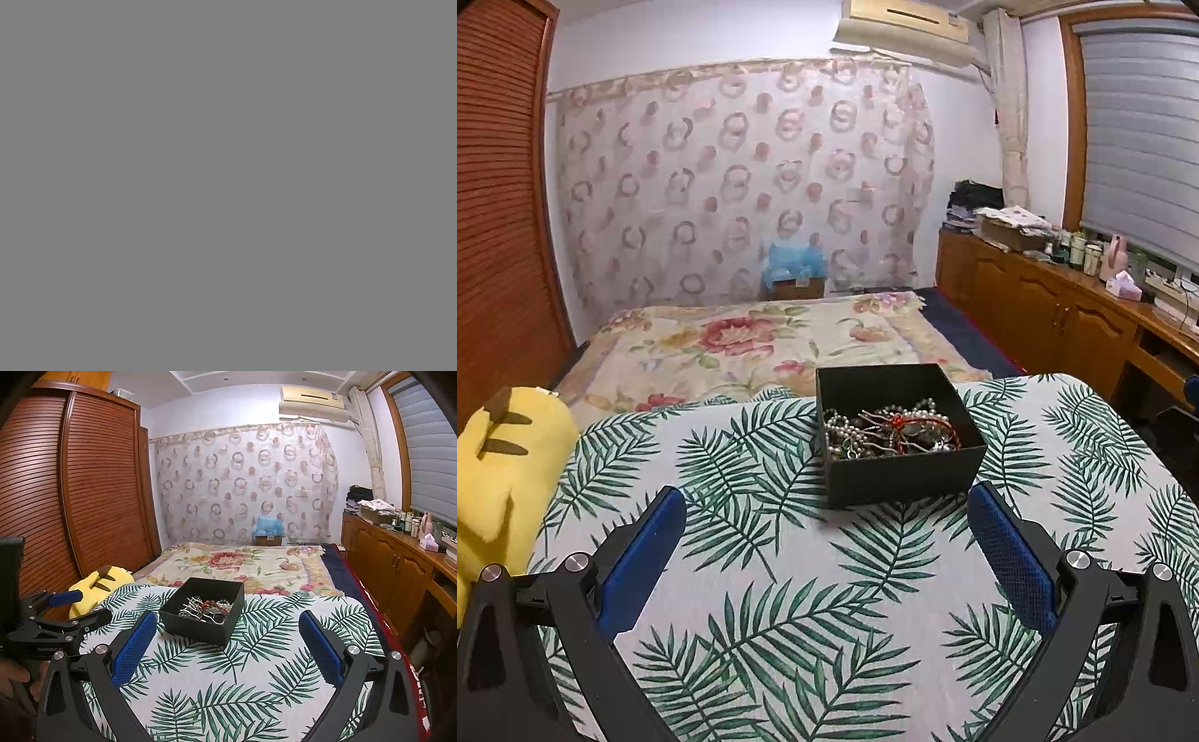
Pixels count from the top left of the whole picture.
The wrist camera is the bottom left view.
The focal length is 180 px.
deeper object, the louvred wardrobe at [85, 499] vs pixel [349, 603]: The louvred wardrobe at [85, 499].
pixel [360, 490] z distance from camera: 4.8 feet.
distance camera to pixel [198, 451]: 6.1 feet.
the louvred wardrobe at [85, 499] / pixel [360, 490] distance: 8.3 feet.
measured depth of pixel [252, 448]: 5.8 feet.
